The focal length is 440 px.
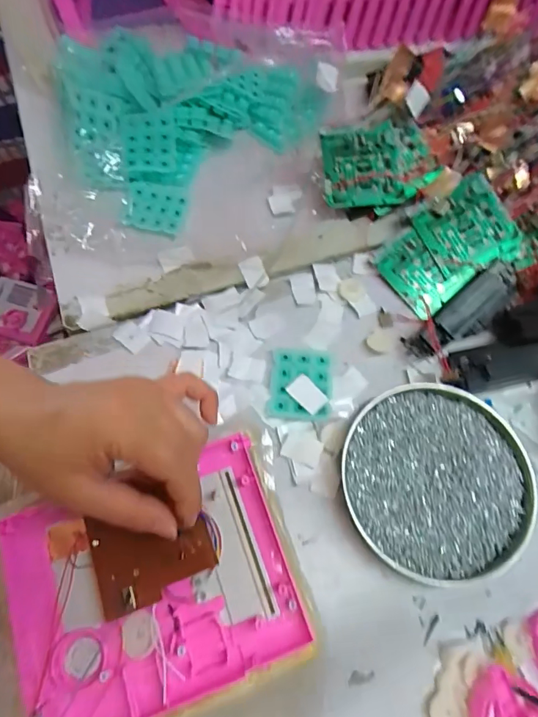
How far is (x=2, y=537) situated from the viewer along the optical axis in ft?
0.902

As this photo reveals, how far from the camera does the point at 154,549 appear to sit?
0.280 meters

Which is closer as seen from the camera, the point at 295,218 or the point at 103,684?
the point at 103,684

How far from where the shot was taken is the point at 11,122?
1065 mm

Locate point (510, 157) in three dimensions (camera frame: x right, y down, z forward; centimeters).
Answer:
(20.9, -17.4, 38.3)

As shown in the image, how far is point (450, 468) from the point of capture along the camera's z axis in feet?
1.062

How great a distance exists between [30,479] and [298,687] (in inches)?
8.08

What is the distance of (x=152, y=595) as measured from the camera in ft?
0.881

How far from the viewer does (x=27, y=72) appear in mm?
473

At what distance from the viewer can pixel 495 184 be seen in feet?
1.272

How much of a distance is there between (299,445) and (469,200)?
10.27 inches

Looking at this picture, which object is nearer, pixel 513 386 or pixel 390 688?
pixel 390 688

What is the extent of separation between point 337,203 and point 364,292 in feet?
0.272

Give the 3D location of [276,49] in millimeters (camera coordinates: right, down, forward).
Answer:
(7, -303, 433)

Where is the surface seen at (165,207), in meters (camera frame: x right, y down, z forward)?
(-0.096, -0.140, 0.410)

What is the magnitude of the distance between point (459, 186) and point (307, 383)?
0.740ft

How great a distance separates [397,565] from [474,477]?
0.083 metres

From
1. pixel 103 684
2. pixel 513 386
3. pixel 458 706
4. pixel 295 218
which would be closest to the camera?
pixel 103 684

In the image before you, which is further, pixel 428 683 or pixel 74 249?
pixel 74 249

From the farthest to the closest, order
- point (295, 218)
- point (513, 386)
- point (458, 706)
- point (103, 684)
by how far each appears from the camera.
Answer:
point (295, 218) > point (513, 386) > point (458, 706) > point (103, 684)

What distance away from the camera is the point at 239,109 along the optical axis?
0.451 meters

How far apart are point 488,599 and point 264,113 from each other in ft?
1.551

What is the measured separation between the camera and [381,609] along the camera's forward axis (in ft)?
1.003
